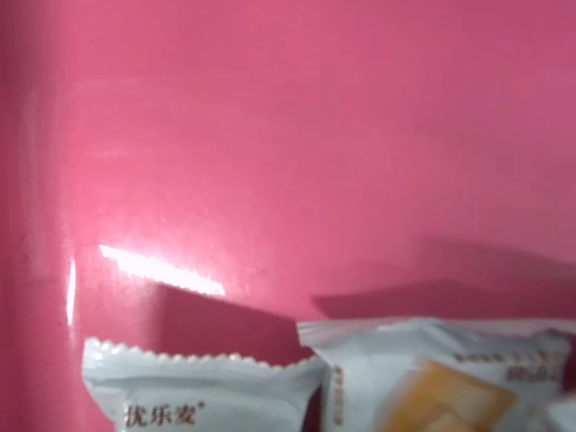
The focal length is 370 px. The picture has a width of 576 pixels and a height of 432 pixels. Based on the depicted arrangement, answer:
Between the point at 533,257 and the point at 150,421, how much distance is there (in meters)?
0.087

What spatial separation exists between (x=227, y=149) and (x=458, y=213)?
53 millimetres

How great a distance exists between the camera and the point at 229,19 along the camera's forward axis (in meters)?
0.086

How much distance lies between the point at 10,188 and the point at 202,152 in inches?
1.83

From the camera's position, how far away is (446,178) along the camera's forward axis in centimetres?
9.1

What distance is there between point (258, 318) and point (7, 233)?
6.3 cm

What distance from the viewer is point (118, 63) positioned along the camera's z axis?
84mm

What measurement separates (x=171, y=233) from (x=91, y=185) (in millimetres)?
23

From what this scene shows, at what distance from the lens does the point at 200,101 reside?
0.087 metres

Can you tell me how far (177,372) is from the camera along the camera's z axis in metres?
0.071

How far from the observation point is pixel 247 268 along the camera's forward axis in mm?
90

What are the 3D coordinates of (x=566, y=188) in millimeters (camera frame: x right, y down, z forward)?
(55, -4, 92)

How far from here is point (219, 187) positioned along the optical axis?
8.9 cm

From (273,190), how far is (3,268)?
66 millimetres

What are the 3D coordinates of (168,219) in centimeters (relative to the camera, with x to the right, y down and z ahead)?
(-2.9, 0.1, 8.7)

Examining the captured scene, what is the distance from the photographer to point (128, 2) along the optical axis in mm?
83

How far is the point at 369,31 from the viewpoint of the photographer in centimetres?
8.8

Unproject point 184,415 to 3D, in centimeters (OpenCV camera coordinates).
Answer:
(-2.1, 3.8, 7.0)
